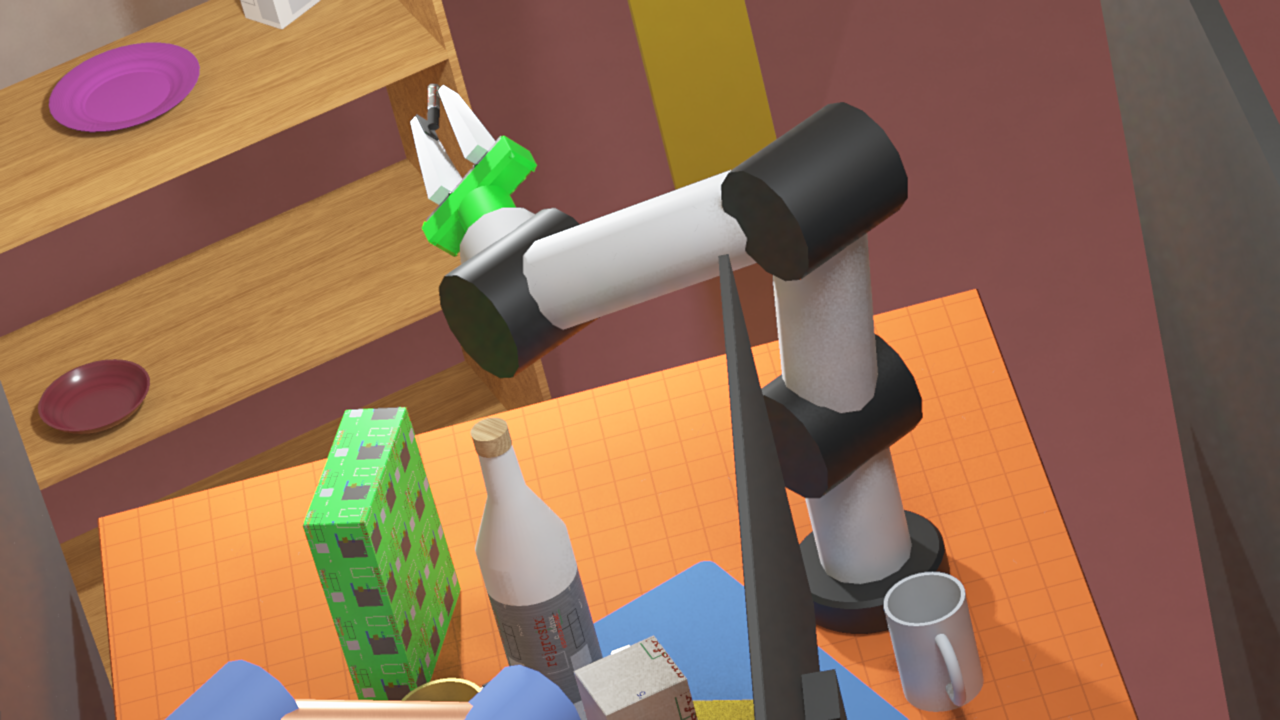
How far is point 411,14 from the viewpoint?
508.8 centimetres

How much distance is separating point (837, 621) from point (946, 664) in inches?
6.99

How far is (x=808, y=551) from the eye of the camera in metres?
3.95

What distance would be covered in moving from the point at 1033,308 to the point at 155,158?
3.567 feet

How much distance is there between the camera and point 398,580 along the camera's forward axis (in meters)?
3.91

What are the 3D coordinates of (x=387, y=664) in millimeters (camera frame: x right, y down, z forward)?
(-210, 253, 3927)

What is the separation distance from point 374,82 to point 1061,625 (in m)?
1.39

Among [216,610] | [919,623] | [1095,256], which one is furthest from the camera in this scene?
[1095,256]

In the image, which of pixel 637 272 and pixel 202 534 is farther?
pixel 202 534

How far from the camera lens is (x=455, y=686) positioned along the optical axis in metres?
3.81

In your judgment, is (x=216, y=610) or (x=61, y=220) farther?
(x=61, y=220)

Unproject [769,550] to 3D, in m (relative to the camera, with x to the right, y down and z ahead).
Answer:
(0.093, 0.136, 3.378)

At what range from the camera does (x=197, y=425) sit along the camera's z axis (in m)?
5.61

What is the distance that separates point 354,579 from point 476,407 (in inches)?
64.24

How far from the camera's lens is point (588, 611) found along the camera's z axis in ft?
12.56

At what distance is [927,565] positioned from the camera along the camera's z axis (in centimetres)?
390.3

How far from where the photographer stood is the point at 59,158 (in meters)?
5.00
